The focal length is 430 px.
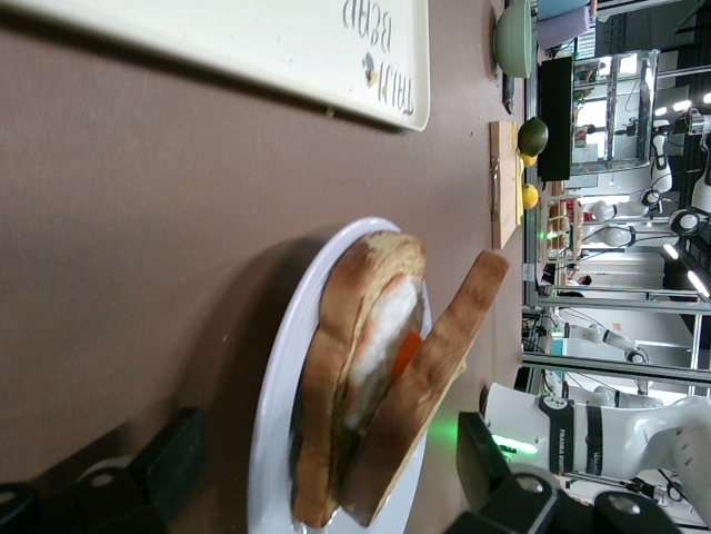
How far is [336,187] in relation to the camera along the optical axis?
268mm

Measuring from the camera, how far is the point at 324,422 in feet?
0.658

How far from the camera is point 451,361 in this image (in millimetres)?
196

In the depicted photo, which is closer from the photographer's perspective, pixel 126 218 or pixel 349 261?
pixel 126 218

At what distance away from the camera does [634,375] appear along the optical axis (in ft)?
4.155

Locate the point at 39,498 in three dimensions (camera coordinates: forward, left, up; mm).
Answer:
(112, 83, -59)

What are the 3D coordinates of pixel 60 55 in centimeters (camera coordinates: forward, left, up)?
(12.1, 8.5, 6.2)

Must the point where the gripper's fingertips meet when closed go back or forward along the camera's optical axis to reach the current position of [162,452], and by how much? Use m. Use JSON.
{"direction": "back", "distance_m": 0.045}

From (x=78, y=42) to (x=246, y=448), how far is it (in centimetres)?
16.7

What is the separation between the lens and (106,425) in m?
0.136

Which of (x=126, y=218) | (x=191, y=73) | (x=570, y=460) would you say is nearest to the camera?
(x=126, y=218)

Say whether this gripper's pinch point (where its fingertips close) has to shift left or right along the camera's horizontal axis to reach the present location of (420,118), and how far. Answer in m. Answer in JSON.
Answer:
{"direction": "right", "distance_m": 0.066}

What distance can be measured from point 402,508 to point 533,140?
90.6cm

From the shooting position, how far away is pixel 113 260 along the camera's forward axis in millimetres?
137

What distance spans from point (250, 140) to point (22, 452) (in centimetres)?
14.0

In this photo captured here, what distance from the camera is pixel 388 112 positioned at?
0.327 metres

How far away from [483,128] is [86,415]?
2.319ft

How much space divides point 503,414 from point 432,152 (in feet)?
1.599

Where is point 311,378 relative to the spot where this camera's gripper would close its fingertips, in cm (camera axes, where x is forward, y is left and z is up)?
(3.2, 1.1, 1.4)

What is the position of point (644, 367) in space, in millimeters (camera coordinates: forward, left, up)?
(1265, -847, -284)

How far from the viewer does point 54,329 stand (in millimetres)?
122

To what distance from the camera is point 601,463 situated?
664 millimetres

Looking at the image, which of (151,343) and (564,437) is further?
(564,437)

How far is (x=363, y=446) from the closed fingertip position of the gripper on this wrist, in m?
0.034

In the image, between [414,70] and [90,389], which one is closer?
[90,389]

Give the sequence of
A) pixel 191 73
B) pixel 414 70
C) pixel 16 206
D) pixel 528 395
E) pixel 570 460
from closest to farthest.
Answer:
pixel 16 206
pixel 191 73
pixel 414 70
pixel 570 460
pixel 528 395

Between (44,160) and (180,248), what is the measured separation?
0.052 m
